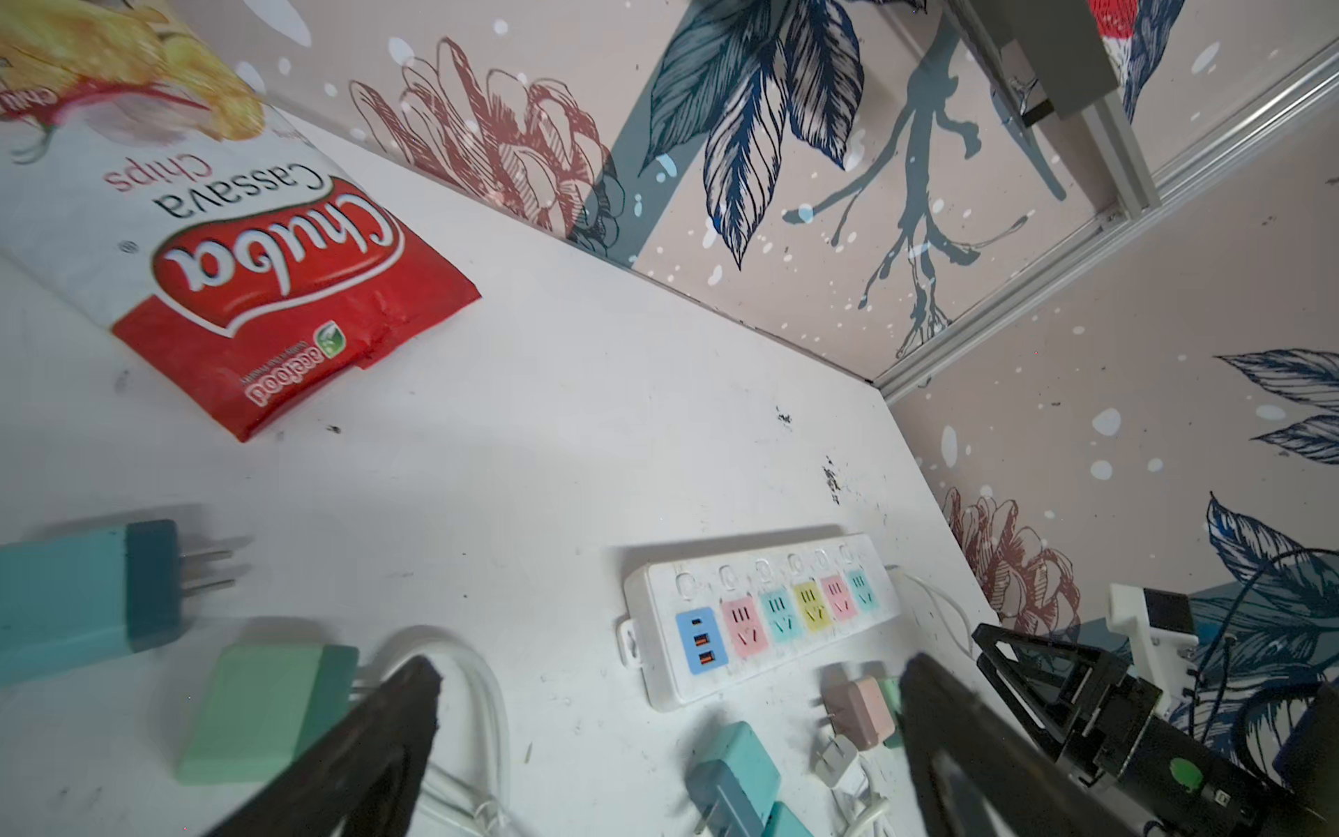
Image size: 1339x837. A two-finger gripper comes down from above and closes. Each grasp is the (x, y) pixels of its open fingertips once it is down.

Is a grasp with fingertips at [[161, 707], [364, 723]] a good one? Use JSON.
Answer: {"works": true}

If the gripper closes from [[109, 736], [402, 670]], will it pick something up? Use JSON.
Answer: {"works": true}

